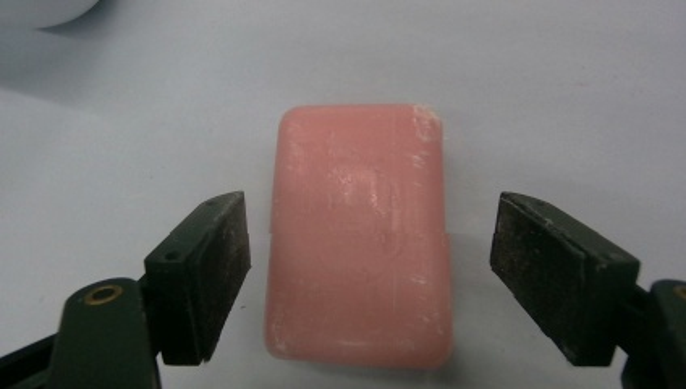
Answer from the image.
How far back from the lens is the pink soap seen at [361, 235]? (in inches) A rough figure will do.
Approximately 4 in
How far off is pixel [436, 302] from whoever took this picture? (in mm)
Approximately 92 mm
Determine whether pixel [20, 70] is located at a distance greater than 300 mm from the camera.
No
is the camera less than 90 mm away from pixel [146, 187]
No
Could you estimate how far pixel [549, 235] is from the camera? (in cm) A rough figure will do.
Approximately 7 cm
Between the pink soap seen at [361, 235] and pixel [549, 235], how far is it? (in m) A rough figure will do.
Approximately 0.05 m
